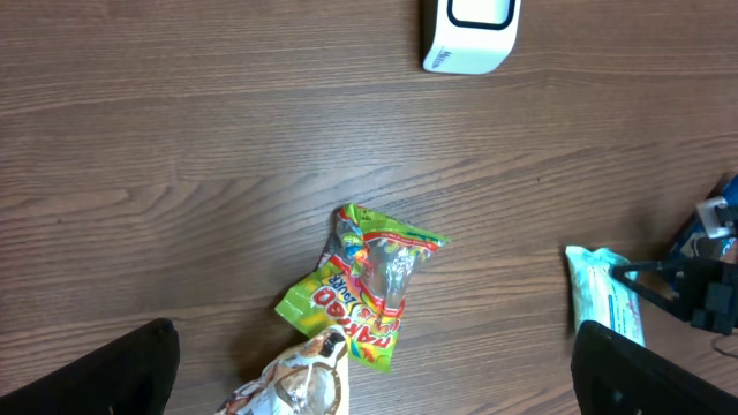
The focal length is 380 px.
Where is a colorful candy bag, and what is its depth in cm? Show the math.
Location: (349, 294)
Edge pixels: (339, 324), (387, 217)
Apparent size = sqrt((387 - 339)^2 + (324 - 217)^2) = 117 px
Physical size ≈ 11.7 cm
Distance = focal length * physical size / apparent size = 380 * 11.7 / 117 = 38.0 cm
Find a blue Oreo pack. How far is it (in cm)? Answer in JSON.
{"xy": [695, 246], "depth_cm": 46.7}
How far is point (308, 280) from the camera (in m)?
0.369
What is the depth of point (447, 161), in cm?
43.6
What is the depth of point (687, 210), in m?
0.500
